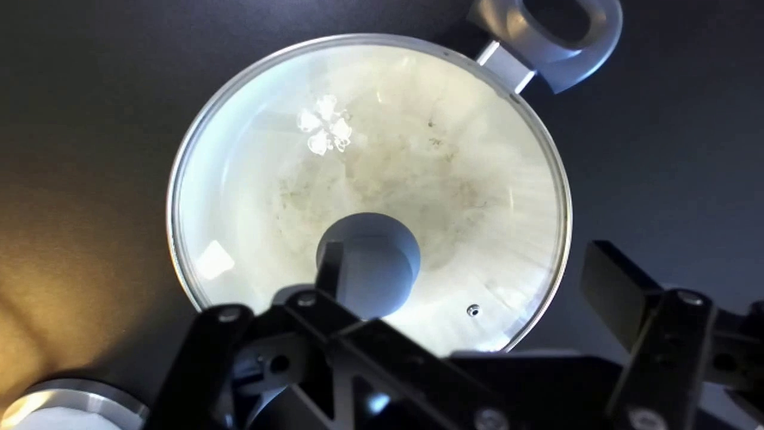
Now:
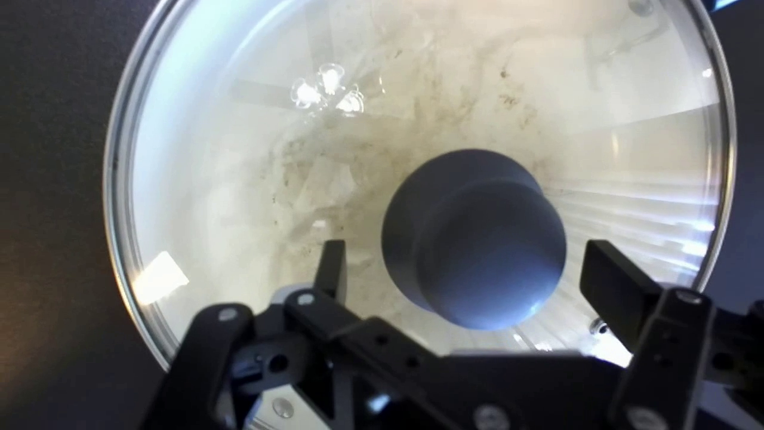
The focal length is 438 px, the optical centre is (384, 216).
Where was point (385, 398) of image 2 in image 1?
on the gripper
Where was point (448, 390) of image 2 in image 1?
on the gripper
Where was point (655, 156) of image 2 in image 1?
[531, 189]
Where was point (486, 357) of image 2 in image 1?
on the gripper
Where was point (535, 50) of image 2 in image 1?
[451, 106]
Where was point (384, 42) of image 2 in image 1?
[339, 110]
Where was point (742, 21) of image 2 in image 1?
[632, 65]
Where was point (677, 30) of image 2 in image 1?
[519, 116]
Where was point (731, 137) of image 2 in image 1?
[565, 186]
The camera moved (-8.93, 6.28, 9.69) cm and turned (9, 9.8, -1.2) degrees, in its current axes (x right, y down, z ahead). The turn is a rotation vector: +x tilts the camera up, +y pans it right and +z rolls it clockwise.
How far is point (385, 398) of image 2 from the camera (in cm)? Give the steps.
Same point in image 1: it moves with the camera, so can't triangulate
Depth: about 8.3 cm
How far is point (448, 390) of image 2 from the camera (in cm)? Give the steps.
Same point in image 1: it moves with the camera, so can't triangulate
Depth: about 7.5 cm
